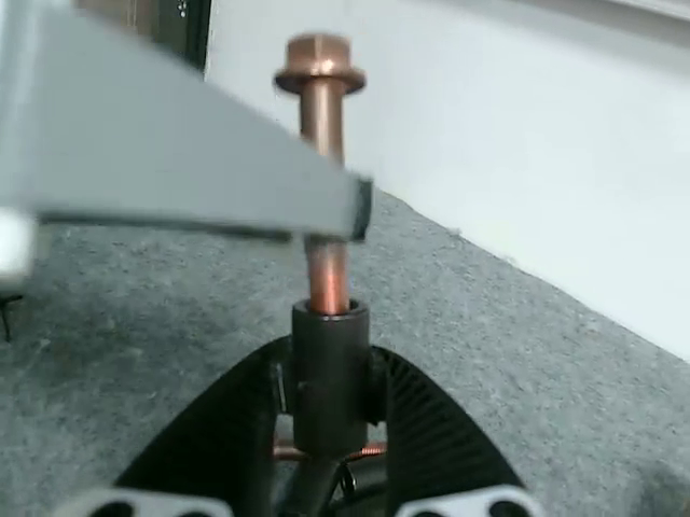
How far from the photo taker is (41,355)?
0.847 ft

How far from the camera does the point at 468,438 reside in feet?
0.293

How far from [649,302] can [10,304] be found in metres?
0.473

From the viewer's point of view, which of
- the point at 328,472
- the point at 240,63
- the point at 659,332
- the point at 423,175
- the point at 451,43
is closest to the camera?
the point at 328,472

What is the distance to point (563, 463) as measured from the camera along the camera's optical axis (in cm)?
28.2

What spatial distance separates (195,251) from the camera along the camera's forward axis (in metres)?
0.372

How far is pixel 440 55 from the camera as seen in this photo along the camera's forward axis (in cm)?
47.3

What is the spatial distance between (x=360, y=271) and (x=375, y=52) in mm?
256

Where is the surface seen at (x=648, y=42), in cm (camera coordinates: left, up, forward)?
(-22.1, 16.5, 36.9)

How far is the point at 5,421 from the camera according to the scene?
0.223 metres

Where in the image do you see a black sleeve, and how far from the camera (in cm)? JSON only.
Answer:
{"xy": [329, 373], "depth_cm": 11.1}

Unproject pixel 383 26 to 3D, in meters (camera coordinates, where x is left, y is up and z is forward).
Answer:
(-0.027, 0.239, 0.501)

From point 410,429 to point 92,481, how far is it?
18.2 cm

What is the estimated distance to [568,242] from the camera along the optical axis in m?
0.447

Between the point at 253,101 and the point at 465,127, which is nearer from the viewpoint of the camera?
the point at 465,127

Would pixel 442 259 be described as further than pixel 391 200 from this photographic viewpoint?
No

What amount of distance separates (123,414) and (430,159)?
37.7cm

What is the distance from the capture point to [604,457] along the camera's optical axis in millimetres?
294
